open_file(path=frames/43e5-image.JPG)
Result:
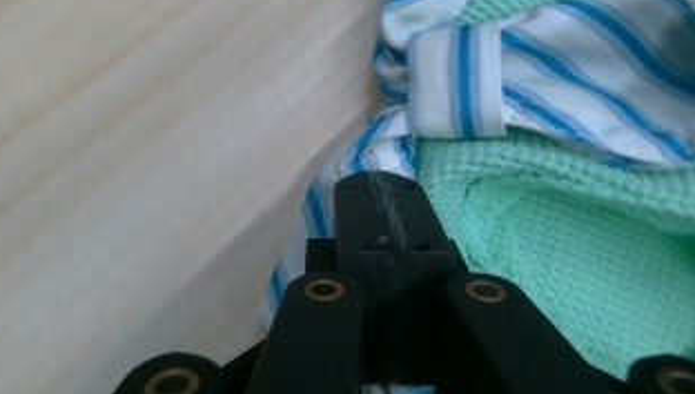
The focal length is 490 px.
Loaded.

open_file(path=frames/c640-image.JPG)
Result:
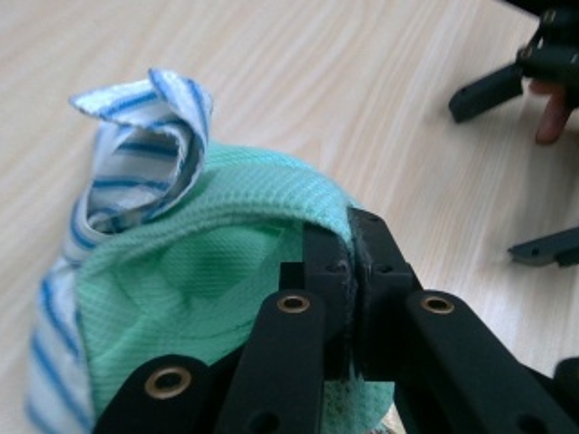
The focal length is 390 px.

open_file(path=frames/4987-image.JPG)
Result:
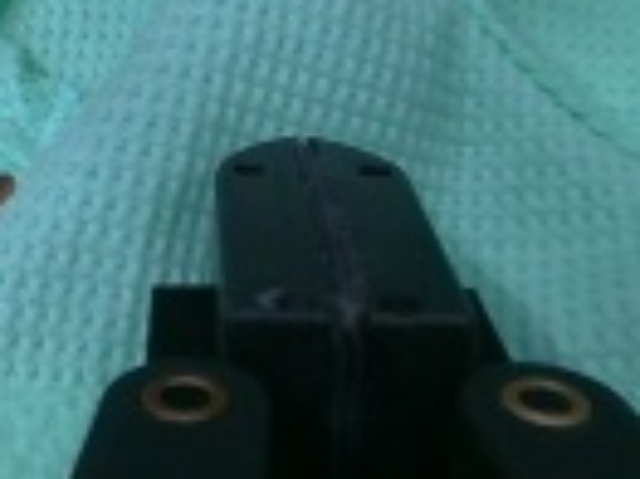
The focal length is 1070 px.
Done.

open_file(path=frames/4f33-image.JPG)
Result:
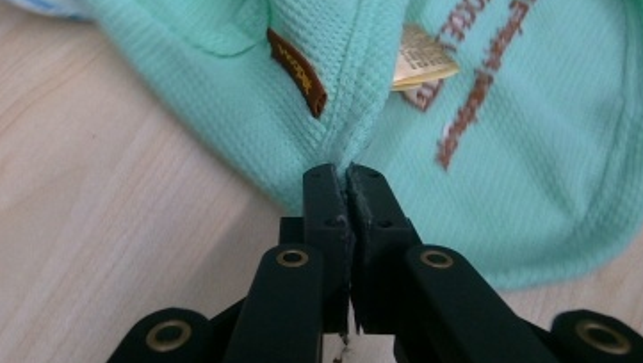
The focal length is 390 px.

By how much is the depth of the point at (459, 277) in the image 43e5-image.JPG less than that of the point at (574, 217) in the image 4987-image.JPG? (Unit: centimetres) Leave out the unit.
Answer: 2.7
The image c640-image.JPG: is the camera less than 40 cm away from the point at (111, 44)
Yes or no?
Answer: yes
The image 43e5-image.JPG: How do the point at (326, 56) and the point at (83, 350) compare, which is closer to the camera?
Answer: point at (83, 350)
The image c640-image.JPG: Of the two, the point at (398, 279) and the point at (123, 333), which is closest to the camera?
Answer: point at (398, 279)
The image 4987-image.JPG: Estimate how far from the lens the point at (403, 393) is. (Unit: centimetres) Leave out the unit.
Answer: 7.5
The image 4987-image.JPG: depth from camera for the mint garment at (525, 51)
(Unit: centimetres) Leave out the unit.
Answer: 11.8
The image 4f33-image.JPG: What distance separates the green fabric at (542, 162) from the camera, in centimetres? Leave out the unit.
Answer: 12.8
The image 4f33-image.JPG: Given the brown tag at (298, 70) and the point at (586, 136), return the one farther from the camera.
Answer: point at (586, 136)
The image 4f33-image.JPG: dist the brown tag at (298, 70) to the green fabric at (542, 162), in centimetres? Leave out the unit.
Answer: 8.4
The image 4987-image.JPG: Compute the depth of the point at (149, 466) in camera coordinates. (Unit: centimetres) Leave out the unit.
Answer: 6.3
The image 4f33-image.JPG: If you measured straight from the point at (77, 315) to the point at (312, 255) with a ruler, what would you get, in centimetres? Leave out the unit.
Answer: 8.4
